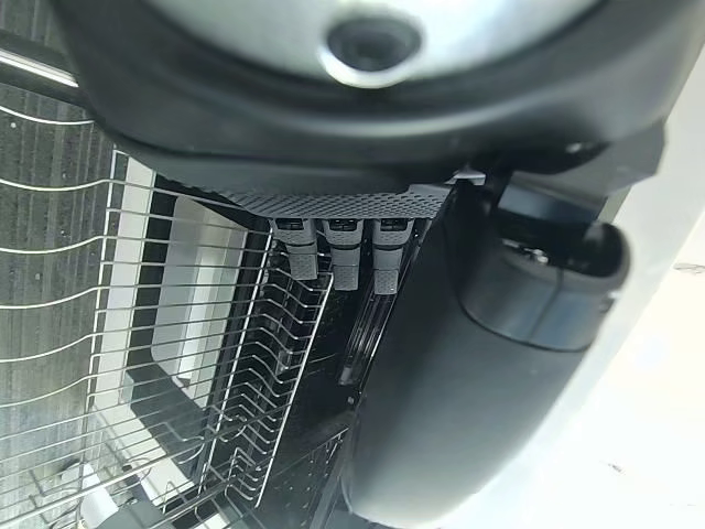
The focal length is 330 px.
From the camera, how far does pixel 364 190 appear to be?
0.067m

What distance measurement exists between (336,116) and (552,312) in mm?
45

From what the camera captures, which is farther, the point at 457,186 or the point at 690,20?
the point at 457,186

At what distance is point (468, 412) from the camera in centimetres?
6.2

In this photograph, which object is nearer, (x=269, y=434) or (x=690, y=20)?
(x=690, y=20)

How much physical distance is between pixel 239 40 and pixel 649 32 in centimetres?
5.3

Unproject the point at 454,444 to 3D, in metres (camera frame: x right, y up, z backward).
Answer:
(0.017, -0.032, -0.065)

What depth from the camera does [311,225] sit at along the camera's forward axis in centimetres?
14.7

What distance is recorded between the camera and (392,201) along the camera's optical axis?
0.108 meters

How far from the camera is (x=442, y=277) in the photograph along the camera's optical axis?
0.058 metres

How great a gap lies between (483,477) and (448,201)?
0.058 m

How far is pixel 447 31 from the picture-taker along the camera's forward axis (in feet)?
0.146

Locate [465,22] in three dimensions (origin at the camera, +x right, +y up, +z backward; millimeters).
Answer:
(13, 34, -44)

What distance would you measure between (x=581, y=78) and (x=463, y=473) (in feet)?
0.237

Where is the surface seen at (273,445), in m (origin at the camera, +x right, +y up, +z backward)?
(-0.126, -0.221, -0.442)

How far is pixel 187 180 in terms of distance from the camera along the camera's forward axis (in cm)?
6.4

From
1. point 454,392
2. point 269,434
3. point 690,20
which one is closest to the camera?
point 690,20

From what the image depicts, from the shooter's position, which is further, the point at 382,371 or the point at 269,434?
the point at 269,434

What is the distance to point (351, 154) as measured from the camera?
5.6 cm

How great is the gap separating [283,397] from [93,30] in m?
0.439

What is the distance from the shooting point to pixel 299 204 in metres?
0.112

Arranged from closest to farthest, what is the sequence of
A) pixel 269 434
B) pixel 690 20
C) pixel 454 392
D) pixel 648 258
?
pixel 690 20
pixel 454 392
pixel 648 258
pixel 269 434

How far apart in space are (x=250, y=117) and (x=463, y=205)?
3.7 centimetres
